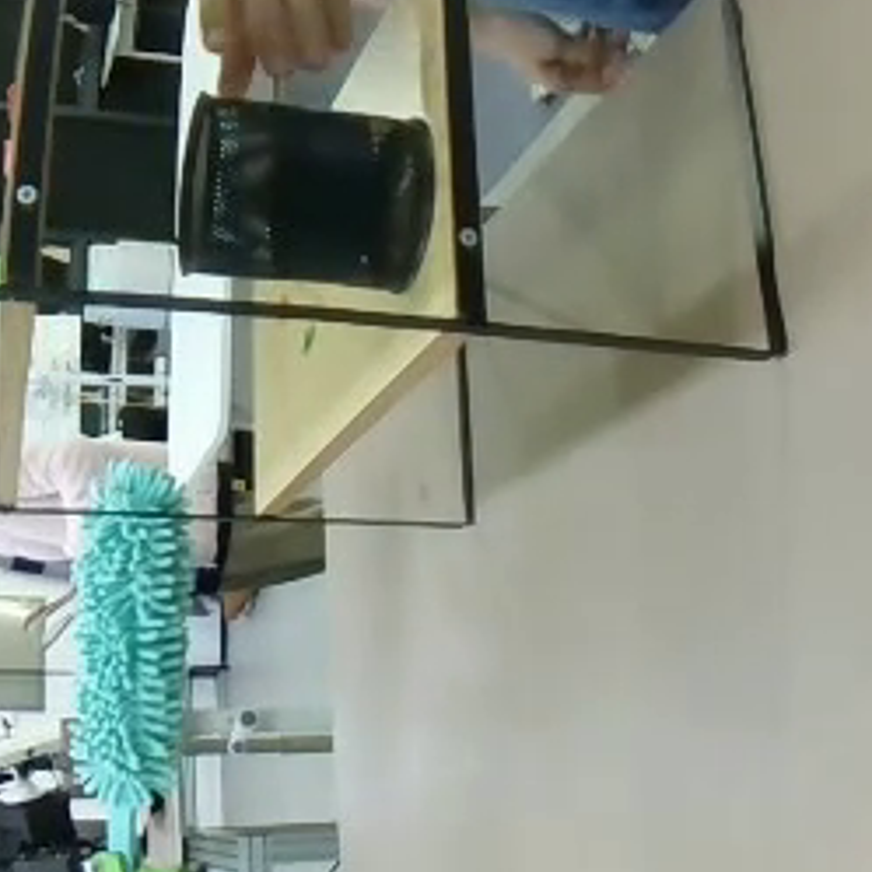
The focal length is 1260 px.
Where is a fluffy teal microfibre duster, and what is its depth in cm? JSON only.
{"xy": [134, 572], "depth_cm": 93.7}
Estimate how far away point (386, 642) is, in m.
1.11
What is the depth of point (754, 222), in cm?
59.3
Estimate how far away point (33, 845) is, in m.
1.05
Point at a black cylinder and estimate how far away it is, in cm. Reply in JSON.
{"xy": [295, 194], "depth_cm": 55.2}
